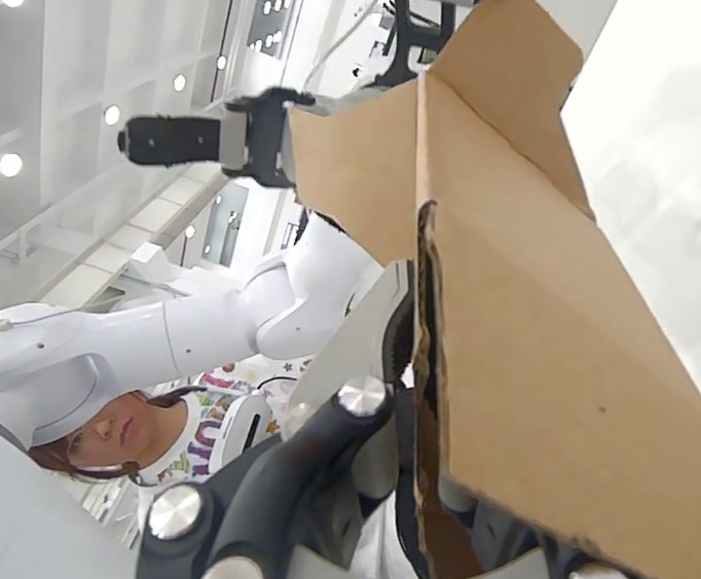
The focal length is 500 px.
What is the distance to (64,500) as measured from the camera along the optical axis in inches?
17.40

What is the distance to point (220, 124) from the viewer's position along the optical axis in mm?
221

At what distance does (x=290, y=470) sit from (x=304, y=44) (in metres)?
7.257

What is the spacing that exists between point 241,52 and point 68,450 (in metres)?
6.926

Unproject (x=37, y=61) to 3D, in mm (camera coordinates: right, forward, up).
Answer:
(-2887, 4730, 2094)

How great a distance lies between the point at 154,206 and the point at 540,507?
7143 millimetres

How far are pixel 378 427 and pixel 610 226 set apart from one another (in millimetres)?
391

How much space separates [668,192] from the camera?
327 millimetres

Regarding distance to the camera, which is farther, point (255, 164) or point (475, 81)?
point (255, 164)

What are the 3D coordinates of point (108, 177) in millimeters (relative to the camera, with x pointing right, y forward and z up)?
(-2870, 6175, 1324)

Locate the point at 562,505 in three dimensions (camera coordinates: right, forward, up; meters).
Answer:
(0.028, 0.063, -0.030)

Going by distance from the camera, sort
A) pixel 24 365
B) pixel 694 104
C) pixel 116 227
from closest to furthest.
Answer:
1. pixel 694 104
2. pixel 24 365
3. pixel 116 227

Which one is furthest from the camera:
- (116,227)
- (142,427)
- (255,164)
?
(116,227)

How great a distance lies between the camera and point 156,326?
0.533 m

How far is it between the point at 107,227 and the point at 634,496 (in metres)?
7.019

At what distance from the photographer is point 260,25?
6.553 meters

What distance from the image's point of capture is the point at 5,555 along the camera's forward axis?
14.82 inches

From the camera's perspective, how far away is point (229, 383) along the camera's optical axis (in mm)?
1001

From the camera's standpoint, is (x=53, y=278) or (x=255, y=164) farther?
(x=53, y=278)

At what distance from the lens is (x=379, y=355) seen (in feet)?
0.326

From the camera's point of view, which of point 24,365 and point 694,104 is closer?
point 694,104

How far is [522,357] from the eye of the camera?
0.076 metres

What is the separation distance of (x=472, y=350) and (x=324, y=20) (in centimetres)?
720.7
